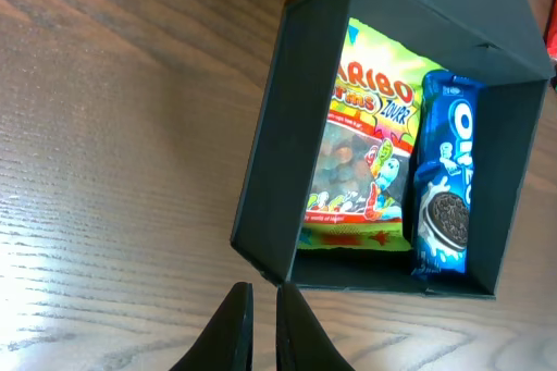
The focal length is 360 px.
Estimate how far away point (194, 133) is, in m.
0.242
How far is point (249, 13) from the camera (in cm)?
24.8
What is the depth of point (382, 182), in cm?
28.9
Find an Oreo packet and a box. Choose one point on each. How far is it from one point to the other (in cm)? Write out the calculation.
Oreo packet: at (445, 151), depth ≈ 29.1 cm
Box: at (461, 21), depth ≈ 22.5 cm
Difference in the image plane ≈ 8.3 cm
Depth difference = 29.1 − 22.5 = 6.6 cm
Straight-line distance = √(difference in the image plane² + depth difference²) = √(8.3² + 6.6²) = 10.6 cm
